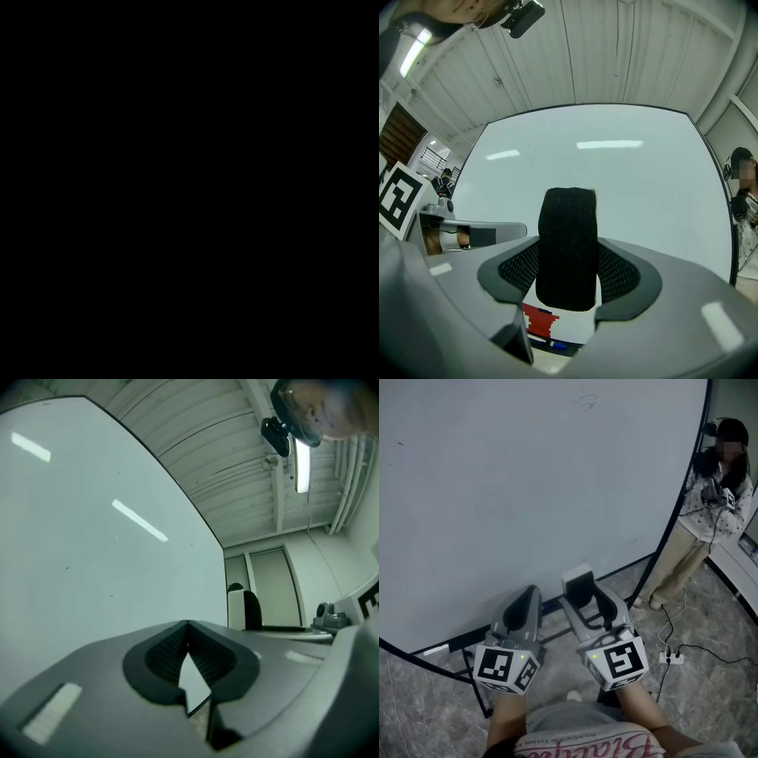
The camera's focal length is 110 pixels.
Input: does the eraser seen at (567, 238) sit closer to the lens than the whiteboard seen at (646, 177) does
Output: yep
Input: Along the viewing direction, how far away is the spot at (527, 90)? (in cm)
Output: 120.4 centimetres
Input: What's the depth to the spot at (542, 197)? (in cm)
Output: 30.5 centimetres
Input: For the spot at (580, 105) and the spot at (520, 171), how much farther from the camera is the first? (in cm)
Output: 6.6 centimetres
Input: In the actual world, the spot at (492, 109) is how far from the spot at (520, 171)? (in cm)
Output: 211.5 centimetres
